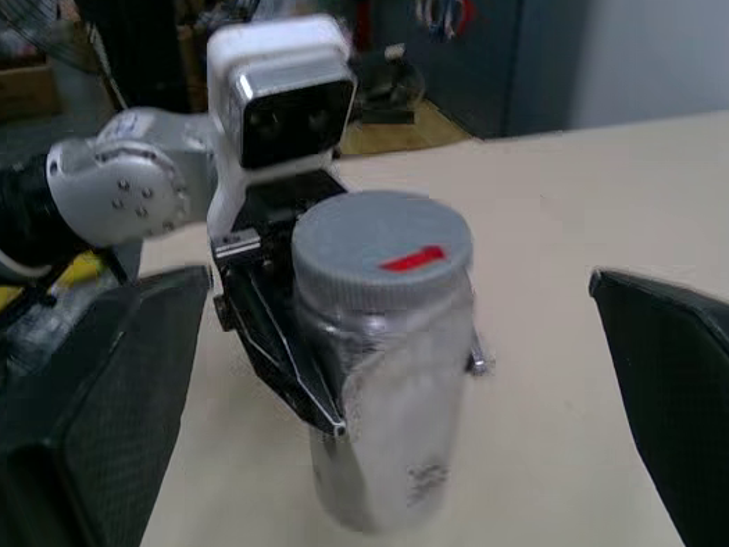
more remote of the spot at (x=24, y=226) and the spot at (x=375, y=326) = spot at (x=24, y=226)
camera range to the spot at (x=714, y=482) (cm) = 7
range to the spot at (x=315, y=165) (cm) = 23
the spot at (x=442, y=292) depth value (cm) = 13
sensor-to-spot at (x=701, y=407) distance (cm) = 7
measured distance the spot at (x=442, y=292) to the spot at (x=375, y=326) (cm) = 2
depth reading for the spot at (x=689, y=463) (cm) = 7
